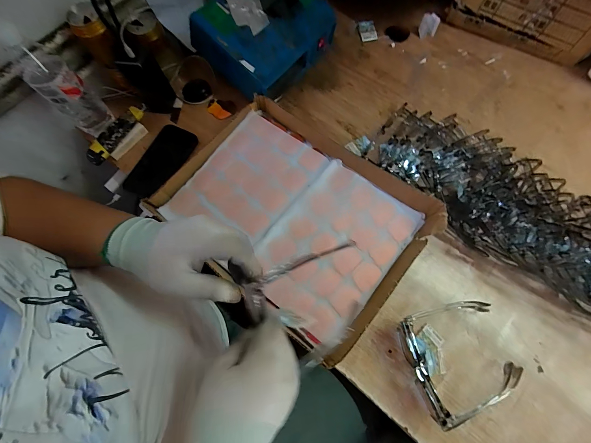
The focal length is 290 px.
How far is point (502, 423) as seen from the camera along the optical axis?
0.423 meters

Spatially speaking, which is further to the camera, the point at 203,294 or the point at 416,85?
the point at 416,85

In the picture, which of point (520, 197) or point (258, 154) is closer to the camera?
point (520, 197)

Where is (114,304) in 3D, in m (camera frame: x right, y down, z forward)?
(-0.198, 0.091, 0.315)

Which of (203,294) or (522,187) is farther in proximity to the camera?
(522,187)

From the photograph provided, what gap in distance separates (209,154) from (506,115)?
24.10 inches

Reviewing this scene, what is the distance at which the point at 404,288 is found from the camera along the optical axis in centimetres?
49.3

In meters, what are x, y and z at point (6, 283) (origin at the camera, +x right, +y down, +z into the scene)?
(-0.238, 0.051, 0.238)

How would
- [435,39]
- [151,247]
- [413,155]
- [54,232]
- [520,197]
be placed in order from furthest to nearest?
1. [435,39]
2. [413,155]
3. [520,197]
4. [54,232]
5. [151,247]

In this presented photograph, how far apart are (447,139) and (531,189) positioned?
6.28 inches

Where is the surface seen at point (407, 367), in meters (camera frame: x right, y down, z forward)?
(0.176, 0.229, 0.452)

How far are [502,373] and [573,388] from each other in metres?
0.099

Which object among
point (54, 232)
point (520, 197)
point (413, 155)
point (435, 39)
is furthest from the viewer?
point (435, 39)

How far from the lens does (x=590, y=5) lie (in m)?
0.549

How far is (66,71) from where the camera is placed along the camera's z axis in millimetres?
496

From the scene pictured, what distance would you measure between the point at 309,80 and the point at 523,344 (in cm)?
63.3

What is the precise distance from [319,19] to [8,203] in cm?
60.6

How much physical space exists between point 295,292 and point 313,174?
0.227 m

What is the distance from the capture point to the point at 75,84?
508 mm

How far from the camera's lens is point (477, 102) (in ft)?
2.014

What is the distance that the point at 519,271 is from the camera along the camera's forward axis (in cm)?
49.1

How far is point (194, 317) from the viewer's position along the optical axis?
0.399m

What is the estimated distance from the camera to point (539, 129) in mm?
583
